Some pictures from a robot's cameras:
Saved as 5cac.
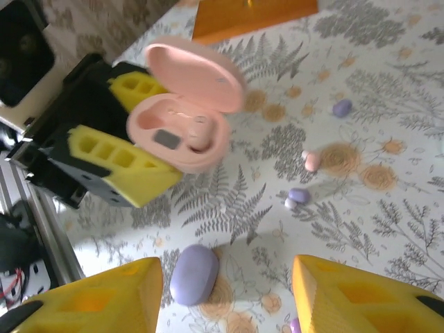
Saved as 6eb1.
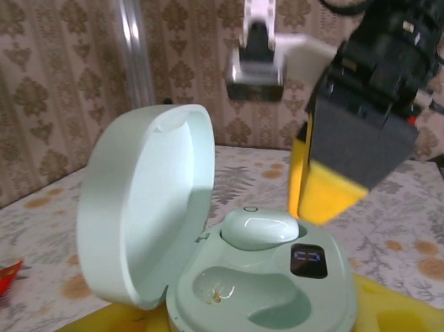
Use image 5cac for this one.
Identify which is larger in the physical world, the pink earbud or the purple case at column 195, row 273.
The purple case

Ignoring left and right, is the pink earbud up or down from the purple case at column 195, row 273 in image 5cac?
Up

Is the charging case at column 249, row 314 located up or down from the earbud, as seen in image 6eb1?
Down

